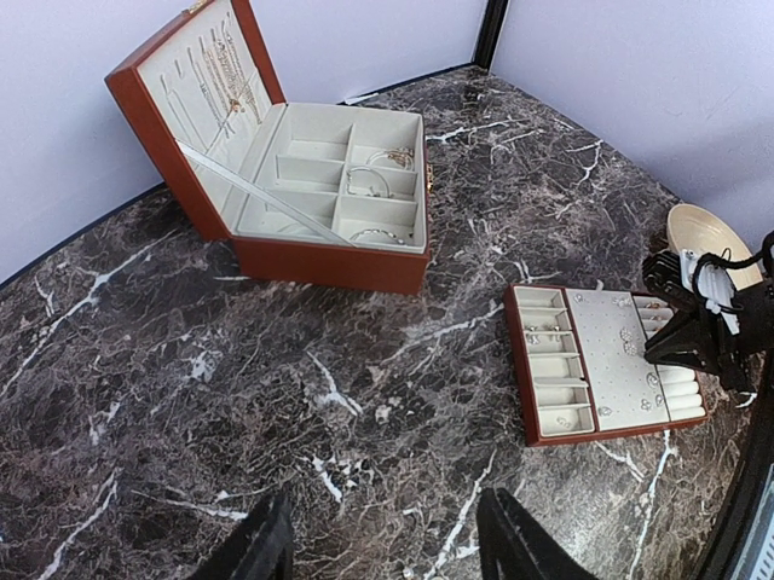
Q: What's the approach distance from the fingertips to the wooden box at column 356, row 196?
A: Around 35.2 cm.
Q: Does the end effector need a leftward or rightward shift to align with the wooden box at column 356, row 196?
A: Left.
